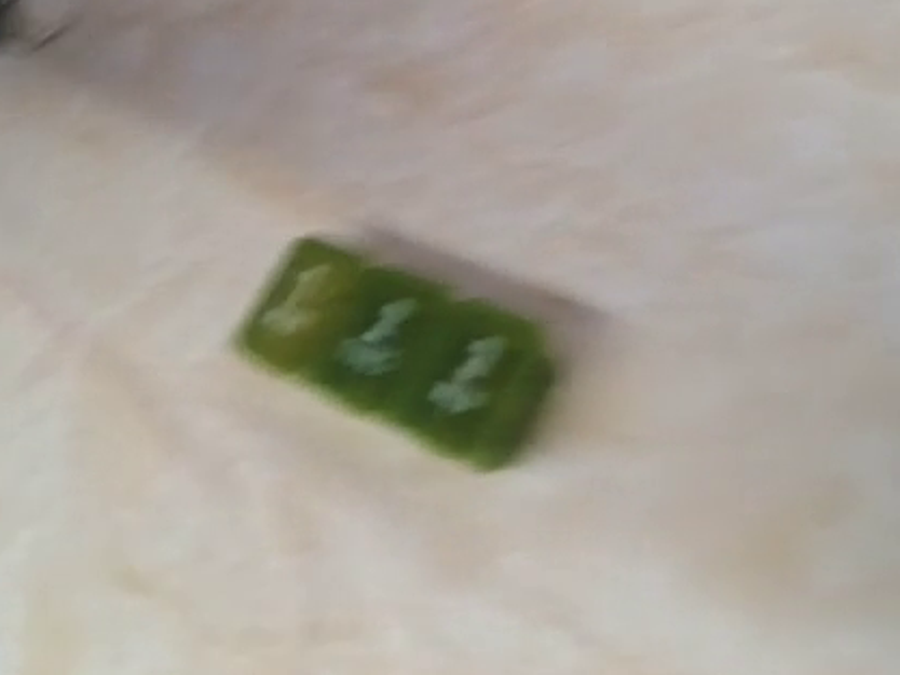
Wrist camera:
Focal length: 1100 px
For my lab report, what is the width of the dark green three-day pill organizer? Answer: 39 mm
